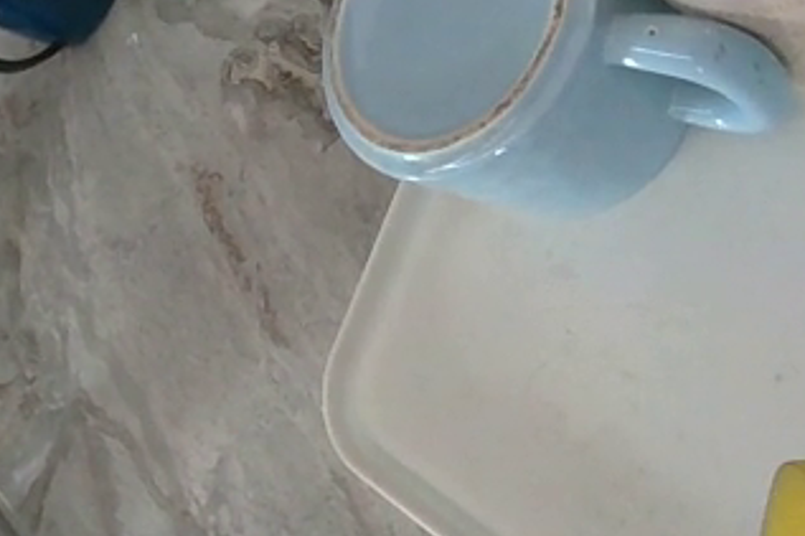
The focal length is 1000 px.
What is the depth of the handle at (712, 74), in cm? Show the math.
Physical size ≈ 5.3 cm
Opposite edges: (606, 53), (790, 90)
Apparent size = √((790 - 606)² + (90 - 53)²) = 188 px
Distance from the camera = focal length · physical size / apparent size = 1000 · 5.3 / 188 = 28.2 cm
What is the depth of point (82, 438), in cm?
52.5
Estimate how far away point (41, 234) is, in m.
0.61
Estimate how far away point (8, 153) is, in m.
0.67
